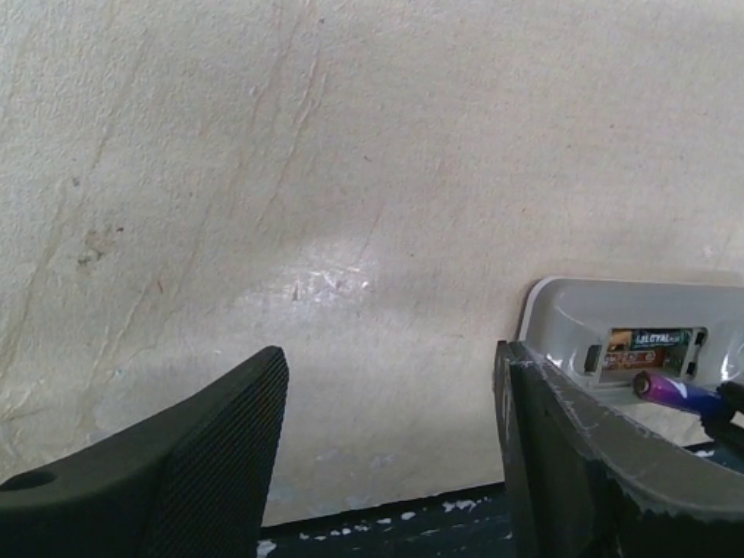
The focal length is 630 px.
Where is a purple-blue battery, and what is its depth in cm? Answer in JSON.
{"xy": [662, 389], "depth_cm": 22.7}
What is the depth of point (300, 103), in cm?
17.2
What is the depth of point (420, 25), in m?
0.182
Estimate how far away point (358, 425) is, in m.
0.209
